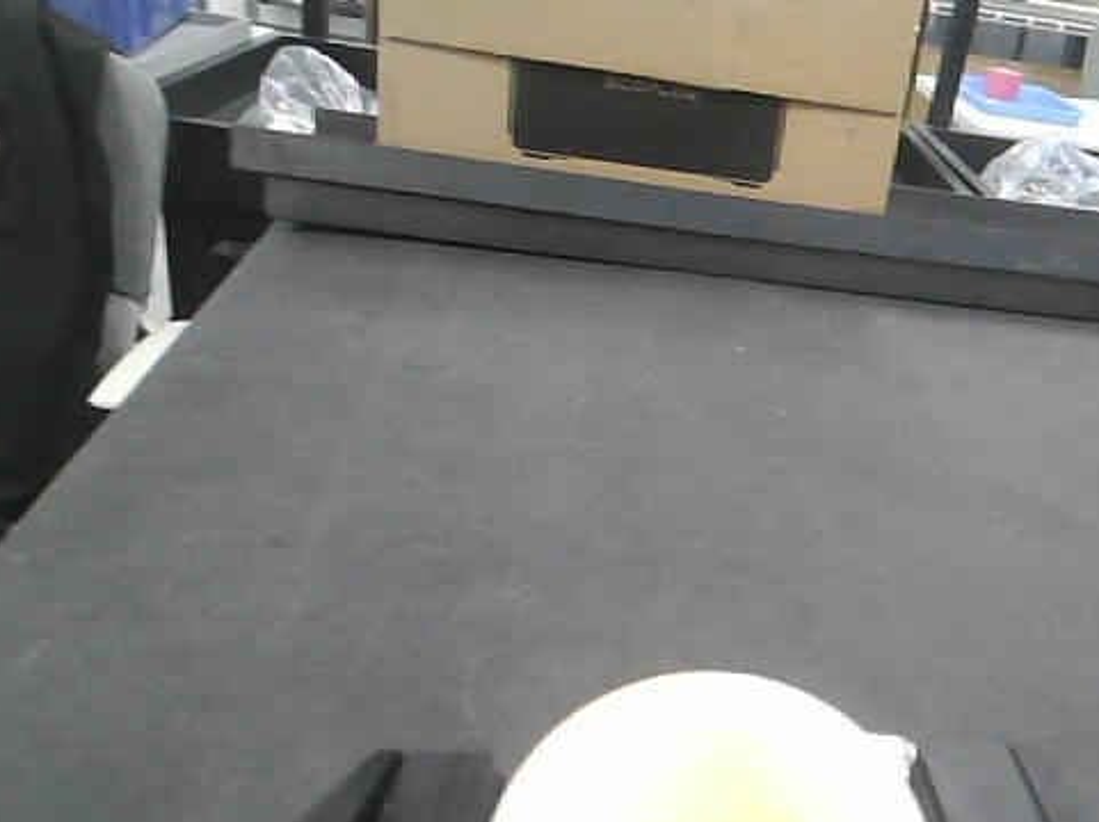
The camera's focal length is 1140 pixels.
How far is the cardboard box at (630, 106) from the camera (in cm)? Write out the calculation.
Actual size ≈ 48.2 cm
Edges: (382, 106), (903, 106)
Size in the image = 903 - 382 = 521 px
Distance from the camera = focal length · actual size / size in the image = 1140 · 48.2 / 521 = 105.5 cm
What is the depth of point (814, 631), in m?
0.598
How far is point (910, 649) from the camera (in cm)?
59.4
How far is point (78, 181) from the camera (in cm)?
110.0
